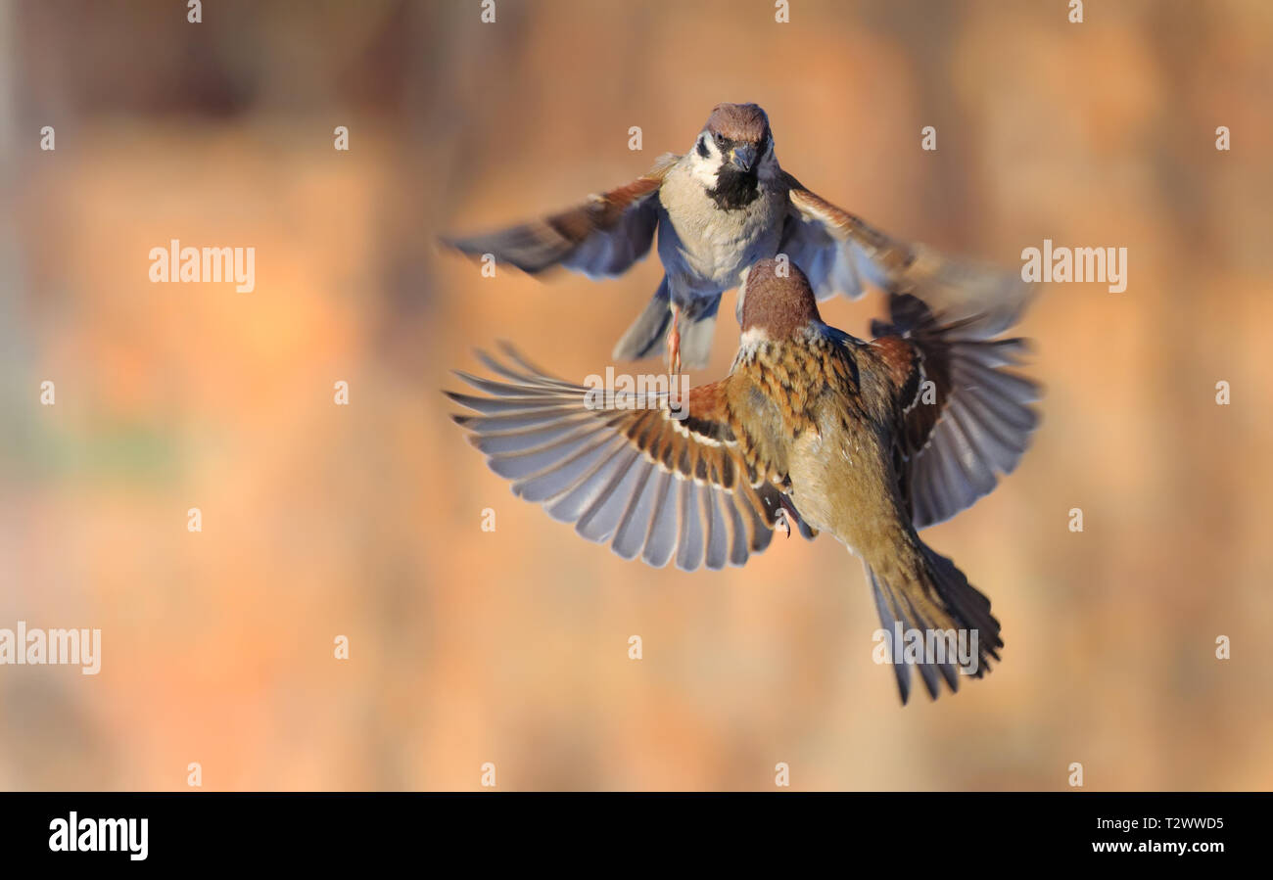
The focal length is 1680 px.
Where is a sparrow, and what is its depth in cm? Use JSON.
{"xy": [788, 446], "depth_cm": 55.1}
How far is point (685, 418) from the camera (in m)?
0.56
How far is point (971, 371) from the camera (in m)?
0.58
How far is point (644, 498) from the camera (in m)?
0.55
